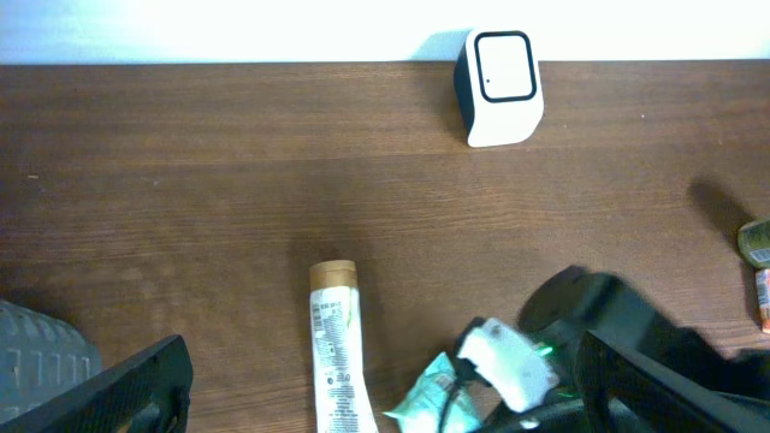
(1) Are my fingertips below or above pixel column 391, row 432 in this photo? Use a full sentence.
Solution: The fingertips appear above pixel column 391, row 432 in the photo.
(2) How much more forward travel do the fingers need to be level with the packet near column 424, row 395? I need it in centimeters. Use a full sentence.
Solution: Only counting the approach direction, the packet near column 424, row 395 is forward of the fingertip plane by 18 cm.
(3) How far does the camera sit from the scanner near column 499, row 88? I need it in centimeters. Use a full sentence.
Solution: Measured from the camera, the scanner near column 499, row 88 is 46 cm away.
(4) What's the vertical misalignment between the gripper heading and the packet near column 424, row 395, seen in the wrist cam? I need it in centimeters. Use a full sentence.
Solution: Viewed through the wrist-mounted camera, the packet near column 424, row 395 is displaced vertically from the gripper's boresight by 23 cm down.
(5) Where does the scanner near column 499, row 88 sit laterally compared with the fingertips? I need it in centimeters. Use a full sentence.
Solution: The arm's lateral step to align the jaws with the scanner near column 499, row 88 is 13 cm to the right.
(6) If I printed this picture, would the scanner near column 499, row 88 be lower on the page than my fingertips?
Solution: No.
